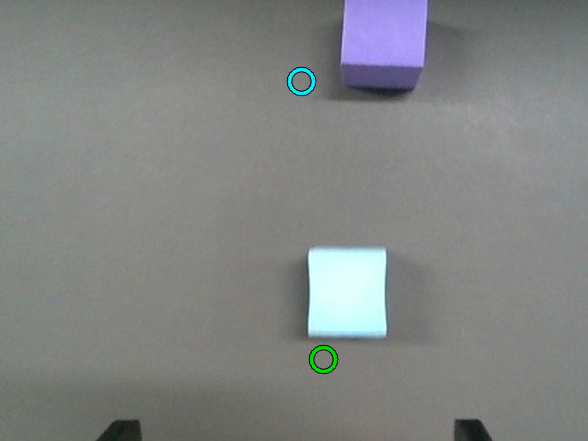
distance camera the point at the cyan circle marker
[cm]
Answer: 46.4 centimeters
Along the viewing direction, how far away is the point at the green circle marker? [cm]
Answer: 45.5 centimeters
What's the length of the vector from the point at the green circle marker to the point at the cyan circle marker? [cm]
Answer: 24.0 centimeters
